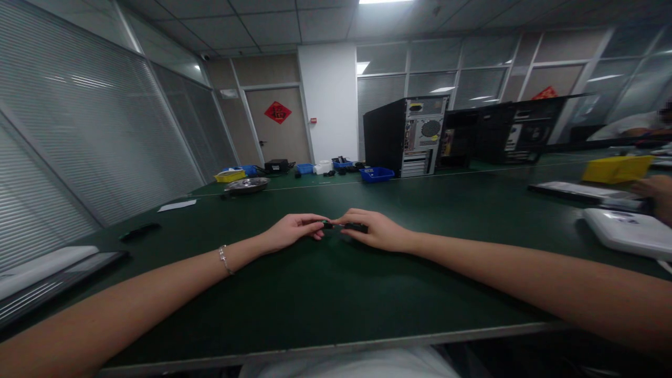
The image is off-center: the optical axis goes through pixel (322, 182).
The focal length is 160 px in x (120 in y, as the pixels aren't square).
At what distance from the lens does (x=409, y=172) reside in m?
0.764

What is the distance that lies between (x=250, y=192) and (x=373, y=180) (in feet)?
1.821

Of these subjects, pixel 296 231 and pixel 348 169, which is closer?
pixel 296 231

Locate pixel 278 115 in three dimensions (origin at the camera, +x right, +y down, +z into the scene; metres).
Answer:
(-0.859, -1.720, 3.159)

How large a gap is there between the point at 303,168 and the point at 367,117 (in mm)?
550

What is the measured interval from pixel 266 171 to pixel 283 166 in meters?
0.123

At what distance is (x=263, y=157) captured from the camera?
3.739 meters

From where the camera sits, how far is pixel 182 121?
2.998 metres

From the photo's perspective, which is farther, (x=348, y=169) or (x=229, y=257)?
(x=348, y=169)

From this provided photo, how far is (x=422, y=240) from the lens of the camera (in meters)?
0.248

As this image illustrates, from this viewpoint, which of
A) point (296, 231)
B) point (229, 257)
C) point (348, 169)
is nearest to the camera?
point (229, 257)

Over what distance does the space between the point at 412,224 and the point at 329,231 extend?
60.4 cm

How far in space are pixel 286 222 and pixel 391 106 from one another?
2.522ft

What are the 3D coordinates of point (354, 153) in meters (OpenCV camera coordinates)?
(0.681, -0.822, 3.515)

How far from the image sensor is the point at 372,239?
0.273 metres

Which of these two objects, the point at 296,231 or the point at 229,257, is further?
the point at 296,231

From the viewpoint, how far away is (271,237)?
0.279 m

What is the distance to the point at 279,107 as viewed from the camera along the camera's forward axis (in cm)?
305.3

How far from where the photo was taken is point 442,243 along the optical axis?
0.772 feet

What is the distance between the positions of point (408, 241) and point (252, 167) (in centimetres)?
117.4

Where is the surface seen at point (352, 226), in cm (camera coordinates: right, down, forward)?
(5.9, 11.4, 31.8)

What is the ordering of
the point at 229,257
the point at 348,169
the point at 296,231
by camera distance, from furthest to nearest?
the point at 348,169 → the point at 296,231 → the point at 229,257

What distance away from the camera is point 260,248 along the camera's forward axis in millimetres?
267
